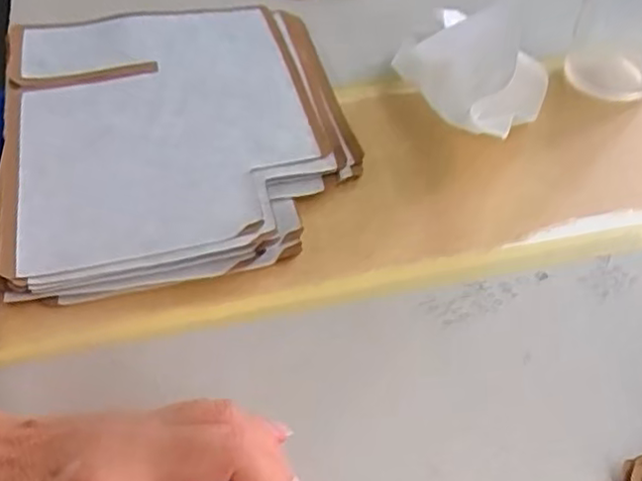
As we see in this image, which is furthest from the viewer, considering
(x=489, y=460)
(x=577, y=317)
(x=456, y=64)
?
(x=456, y=64)

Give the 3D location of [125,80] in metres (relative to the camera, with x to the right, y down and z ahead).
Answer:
(-0.133, -0.109, 0.457)

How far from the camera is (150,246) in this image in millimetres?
360

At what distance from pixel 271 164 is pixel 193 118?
0.068 metres

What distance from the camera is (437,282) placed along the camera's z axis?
368 mm

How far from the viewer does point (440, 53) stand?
44.8 centimetres

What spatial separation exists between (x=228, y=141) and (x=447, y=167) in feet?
0.457

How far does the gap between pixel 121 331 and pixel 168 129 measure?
14.3cm

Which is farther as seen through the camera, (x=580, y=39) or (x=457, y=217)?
(x=580, y=39)

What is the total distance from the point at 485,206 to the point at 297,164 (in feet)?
0.381

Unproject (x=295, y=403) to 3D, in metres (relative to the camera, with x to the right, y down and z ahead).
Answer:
(-0.012, 0.077, 0.314)

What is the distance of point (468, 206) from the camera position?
40.6 cm

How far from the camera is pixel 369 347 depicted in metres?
0.339

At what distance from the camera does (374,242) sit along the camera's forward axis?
0.385 metres

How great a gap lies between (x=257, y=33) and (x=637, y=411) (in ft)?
1.157

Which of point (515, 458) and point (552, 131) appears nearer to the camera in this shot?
point (515, 458)

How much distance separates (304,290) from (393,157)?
12.4cm

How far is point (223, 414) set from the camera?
0.267 metres

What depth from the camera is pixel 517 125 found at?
17.75 inches

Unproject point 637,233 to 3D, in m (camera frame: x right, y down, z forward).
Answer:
(0.187, -0.004, 0.399)

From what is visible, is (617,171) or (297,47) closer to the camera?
(617,171)

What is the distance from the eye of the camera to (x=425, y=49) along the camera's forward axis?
0.454 meters

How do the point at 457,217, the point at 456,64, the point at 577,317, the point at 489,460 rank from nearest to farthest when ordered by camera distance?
the point at 489,460 < the point at 577,317 < the point at 457,217 < the point at 456,64
